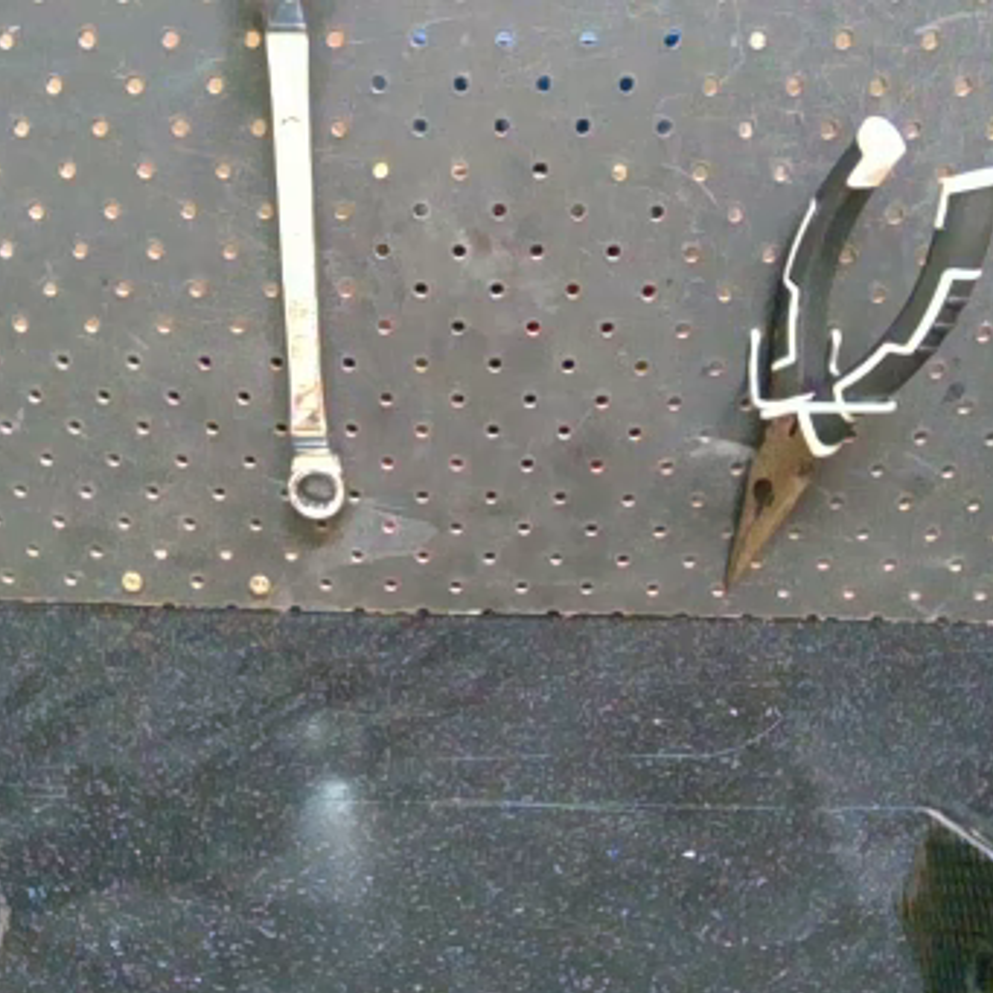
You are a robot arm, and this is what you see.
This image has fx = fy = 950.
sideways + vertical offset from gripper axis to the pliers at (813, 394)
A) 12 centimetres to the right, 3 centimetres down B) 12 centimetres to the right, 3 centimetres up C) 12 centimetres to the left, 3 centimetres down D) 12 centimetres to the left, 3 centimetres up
A
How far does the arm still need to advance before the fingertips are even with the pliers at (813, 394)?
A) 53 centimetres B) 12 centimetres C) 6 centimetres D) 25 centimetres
D
